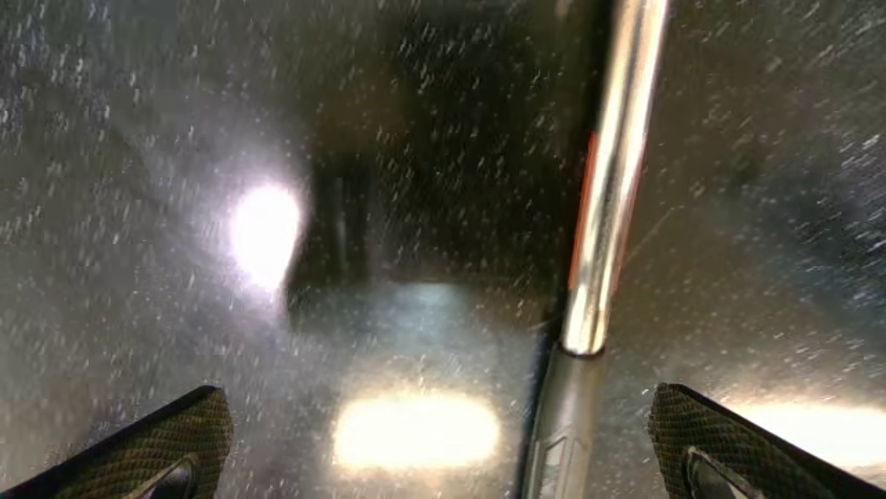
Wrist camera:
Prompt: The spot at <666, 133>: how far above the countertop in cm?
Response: 0.0 cm

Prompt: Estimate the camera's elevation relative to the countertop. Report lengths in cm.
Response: 10.2 cm

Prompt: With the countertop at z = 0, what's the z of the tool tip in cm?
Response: 2.0 cm

